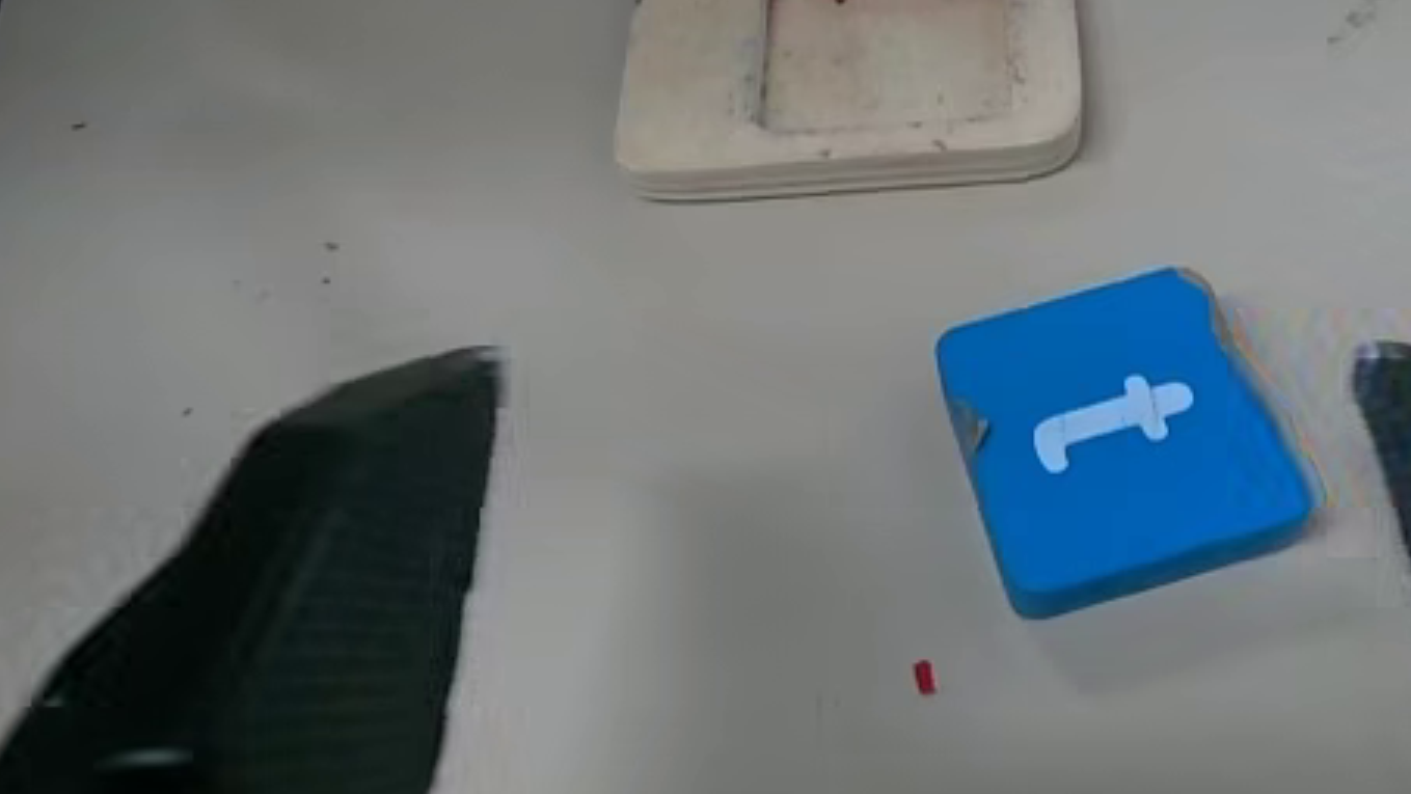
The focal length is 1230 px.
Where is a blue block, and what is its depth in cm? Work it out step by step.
Location: (1129, 459)
Opposite edges: (971, 482), (1257, 394)
Size in the image = sqrt((1257 - 971)**2 + (482 - 394)**2) = 299 px
Physical size ~ 3.1 cm
Depth = focal length * physical size / size in the image = 1230 * 3.1 / 299 = 12.8 cm
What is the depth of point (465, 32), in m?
0.187
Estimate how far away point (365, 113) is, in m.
0.180
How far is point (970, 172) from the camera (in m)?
0.158
